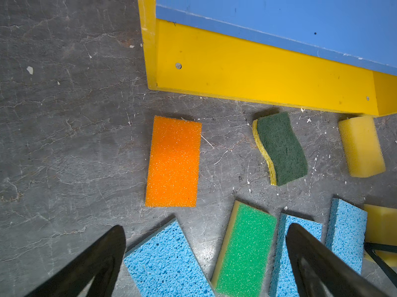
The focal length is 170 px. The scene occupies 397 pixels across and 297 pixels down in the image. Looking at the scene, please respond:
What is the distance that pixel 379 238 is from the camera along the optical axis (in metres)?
0.293

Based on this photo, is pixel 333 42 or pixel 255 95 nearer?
pixel 333 42

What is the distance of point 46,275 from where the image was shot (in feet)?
0.686

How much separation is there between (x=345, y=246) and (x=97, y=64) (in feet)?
1.634

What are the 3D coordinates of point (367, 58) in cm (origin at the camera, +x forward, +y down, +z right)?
(16.9, -9.2, 18.5)

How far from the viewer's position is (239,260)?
24.2 centimetres

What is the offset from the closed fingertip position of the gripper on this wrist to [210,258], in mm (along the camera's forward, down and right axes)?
(155, 106, 13)

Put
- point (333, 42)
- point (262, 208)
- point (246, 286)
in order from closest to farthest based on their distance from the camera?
point (333, 42), point (246, 286), point (262, 208)

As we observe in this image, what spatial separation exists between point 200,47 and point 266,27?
0.498ft

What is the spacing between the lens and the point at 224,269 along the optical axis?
0.778 feet

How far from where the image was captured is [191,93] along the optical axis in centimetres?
26.4

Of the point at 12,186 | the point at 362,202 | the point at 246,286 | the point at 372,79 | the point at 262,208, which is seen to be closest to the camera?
the point at 12,186

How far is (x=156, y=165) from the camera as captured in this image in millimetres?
227

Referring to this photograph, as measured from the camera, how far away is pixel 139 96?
0.251 meters

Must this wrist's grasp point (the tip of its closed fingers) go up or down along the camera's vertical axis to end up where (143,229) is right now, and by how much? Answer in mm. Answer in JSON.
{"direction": "down", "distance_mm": 56}

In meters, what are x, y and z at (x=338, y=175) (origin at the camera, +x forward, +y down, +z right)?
(0.325, 0.051, 0.281)

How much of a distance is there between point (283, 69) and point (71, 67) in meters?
0.346

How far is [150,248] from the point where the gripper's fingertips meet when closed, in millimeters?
161

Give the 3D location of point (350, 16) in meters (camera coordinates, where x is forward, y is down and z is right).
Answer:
(0.168, -0.135, 0.166)

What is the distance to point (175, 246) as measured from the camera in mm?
230

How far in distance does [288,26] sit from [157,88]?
0.178 meters

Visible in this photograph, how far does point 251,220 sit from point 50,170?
278 mm

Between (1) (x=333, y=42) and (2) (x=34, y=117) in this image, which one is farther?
(2) (x=34, y=117)

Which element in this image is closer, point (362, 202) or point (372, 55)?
point (372, 55)

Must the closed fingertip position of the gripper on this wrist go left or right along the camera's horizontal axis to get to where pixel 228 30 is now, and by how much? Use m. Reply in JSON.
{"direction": "right", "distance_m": 0.021}

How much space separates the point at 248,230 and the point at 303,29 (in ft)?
0.798

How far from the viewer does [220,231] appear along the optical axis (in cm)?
26.0
